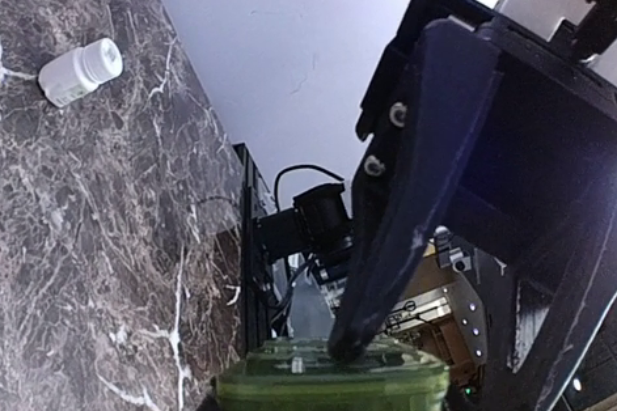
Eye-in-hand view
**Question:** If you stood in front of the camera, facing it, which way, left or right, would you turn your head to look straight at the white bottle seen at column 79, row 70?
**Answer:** Right.

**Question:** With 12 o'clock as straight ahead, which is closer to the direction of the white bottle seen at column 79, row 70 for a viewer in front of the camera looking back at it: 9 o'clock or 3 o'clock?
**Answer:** 3 o'clock.

